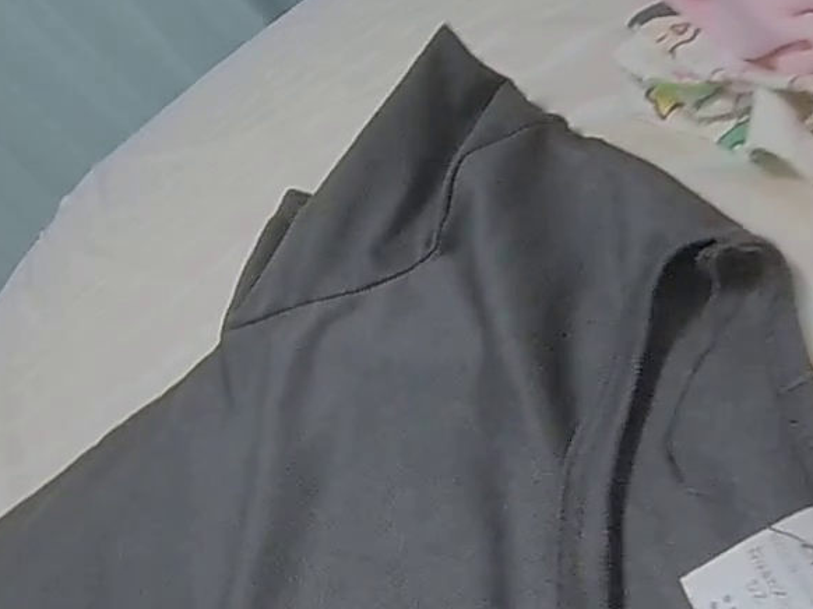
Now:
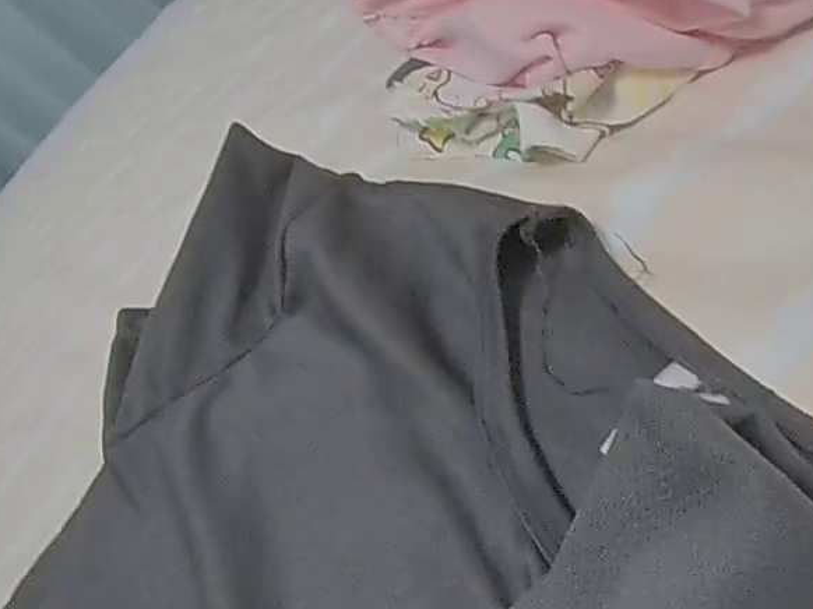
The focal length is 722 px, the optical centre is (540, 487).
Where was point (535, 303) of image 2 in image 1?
[689, 351]
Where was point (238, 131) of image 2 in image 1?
[446, 35]
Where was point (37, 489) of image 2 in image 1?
[167, 340]
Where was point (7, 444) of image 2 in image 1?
[165, 283]
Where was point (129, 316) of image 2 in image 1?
[293, 197]
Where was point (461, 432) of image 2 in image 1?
[541, 480]
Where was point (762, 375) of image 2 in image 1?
out of view
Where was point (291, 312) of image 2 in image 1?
[441, 253]
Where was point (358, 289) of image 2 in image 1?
[505, 257]
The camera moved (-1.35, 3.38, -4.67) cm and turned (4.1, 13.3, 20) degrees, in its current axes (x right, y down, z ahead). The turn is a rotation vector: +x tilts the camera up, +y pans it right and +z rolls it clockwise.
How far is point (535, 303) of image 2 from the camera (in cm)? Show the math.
Same point in image 1: (689, 351)
Lens distortion: small
Without the rotation = (689, 351) rotated by (-4.1, -13.3, -20) degrees = (477, 392)
Shift in y = 392 - 303 = 89 px
Pixels from centre = 392 - 487 = -95 px
Depth = (focal length * move down - pixels from centre * move ahead) / shift = (722 * 3.38 - (-95) * (-4.67)) / 89 = (2440.36 - 443.65) / 89 = 1996.71 / 89 = 22.4 cm
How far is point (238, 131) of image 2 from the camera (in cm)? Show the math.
Same point in image 1: (446, 35)
Lens distortion: too large to triangulate
Estimated depth: about 29.9 cm
